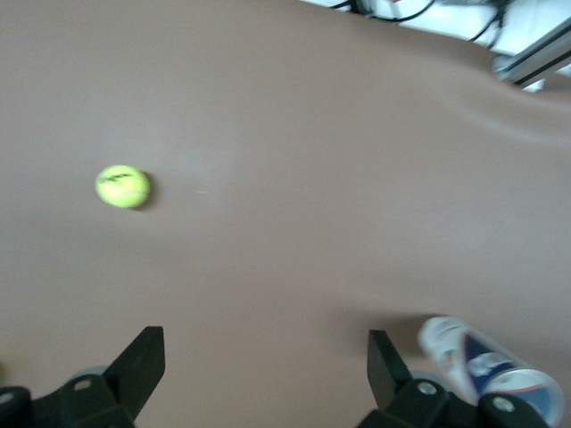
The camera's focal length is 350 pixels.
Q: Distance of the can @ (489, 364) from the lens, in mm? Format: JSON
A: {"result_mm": 392}
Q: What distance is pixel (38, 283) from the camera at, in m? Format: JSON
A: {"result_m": 0.598}
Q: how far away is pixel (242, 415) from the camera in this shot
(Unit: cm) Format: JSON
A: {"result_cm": 59.2}
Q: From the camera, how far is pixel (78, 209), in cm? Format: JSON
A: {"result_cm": 59.4}
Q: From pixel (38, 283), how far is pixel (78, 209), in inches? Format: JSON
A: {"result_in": 5.8}
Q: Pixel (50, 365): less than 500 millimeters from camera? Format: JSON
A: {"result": false}
